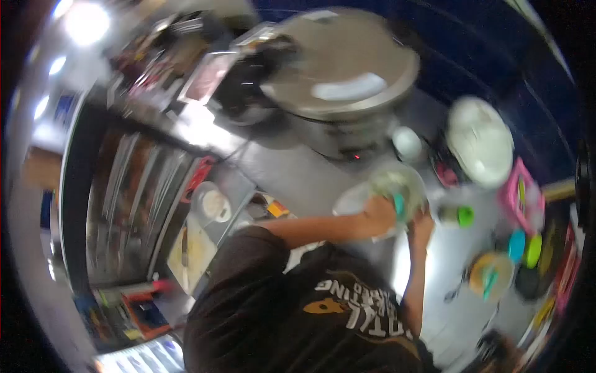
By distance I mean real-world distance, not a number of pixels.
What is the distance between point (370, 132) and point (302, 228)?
30.2 centimetres

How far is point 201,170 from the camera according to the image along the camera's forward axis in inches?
29.09

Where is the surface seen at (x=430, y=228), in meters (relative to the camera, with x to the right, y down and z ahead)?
(0.327, 0.106, 0.386)

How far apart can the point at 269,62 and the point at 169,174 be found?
0.613m

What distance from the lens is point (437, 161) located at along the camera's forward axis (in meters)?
0.485

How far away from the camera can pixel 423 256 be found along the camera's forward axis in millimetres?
370

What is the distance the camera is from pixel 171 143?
636 millimetres

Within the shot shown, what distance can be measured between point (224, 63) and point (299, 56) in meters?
0.626

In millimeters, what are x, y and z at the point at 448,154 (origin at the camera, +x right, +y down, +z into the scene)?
(402, -82, 393)

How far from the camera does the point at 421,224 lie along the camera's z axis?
392 millimetres

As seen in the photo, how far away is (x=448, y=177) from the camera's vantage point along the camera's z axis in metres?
0.454

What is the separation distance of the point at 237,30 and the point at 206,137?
815 millimetres

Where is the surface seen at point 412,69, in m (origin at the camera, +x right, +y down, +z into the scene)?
(0.234, -0.238, 0.288)

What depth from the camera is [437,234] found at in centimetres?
52.5

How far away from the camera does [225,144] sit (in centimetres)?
80.0

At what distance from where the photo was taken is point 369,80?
0.293m
